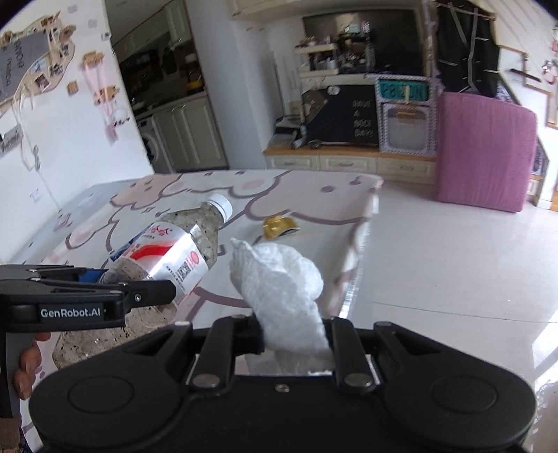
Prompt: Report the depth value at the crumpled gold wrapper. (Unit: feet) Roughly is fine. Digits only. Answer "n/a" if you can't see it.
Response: 1

